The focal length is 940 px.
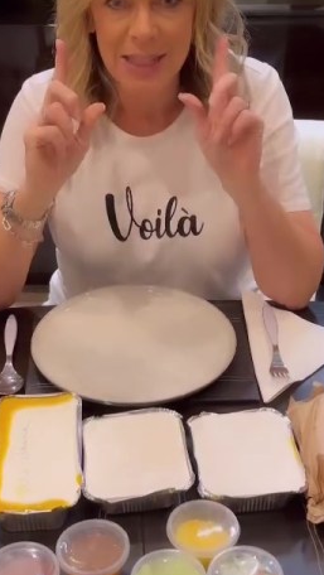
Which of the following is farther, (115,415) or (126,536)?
(115,415)

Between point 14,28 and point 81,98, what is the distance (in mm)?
1096

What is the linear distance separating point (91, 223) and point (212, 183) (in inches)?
8.3

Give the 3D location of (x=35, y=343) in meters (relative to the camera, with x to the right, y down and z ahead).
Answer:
(-0.18, 0.08, 1.31)

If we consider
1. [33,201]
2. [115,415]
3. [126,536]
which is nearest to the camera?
[126,536]

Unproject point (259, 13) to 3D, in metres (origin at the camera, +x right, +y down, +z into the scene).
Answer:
(0.27, -0.75, 2.55)

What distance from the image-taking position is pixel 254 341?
133 cm

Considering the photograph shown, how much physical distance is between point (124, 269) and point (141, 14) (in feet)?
1.36

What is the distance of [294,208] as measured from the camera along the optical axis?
1.49 metres

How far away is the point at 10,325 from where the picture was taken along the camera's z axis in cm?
135

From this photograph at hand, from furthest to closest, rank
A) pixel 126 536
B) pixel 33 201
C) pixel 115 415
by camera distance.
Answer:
pixel 33 201, pixel 115 415, pixel 126 536

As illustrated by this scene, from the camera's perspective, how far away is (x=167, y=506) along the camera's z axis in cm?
104

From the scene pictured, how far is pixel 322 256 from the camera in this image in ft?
4.80

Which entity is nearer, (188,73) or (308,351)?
(308,351)

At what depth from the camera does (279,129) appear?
5.01 feet

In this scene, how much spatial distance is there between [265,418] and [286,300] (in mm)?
312

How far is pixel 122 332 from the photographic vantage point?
1356 mm

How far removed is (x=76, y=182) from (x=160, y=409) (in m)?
0.52

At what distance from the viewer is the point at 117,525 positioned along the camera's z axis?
3.31 ft

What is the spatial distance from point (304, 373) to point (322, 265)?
0.90 feet

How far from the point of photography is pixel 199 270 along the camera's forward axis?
1.57 metres

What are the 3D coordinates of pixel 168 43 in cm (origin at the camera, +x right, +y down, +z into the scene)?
(1, -38, 143)

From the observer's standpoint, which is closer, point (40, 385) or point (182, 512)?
point (182, 512)
